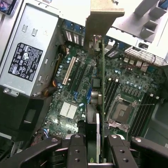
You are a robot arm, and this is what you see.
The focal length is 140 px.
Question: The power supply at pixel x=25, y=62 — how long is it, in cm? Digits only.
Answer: 16.3

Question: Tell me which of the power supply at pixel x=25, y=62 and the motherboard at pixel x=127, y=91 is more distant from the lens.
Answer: motherboard

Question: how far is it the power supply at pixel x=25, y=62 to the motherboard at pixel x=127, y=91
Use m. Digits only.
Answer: 0.294

